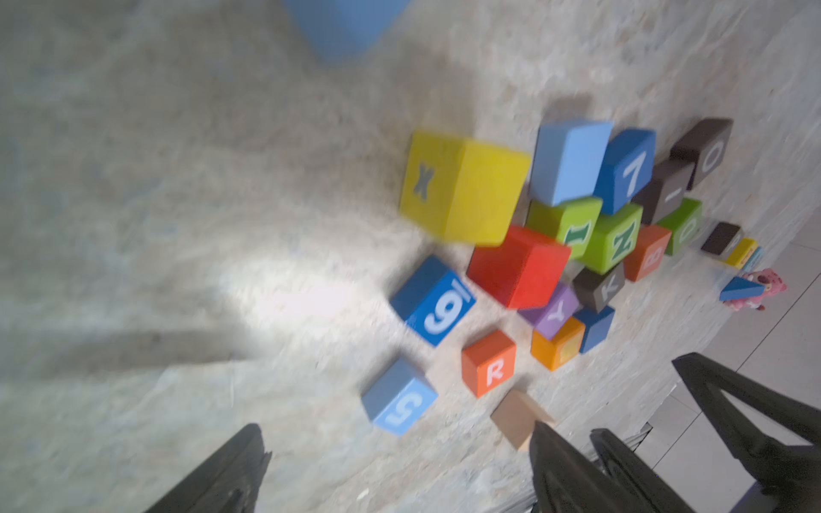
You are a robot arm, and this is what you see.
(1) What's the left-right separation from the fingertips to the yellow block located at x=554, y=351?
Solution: 10.3 cm right, approximately.
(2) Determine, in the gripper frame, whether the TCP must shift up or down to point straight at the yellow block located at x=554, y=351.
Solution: You'd move down.
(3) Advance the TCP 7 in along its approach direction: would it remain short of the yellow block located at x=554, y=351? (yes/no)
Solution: No.
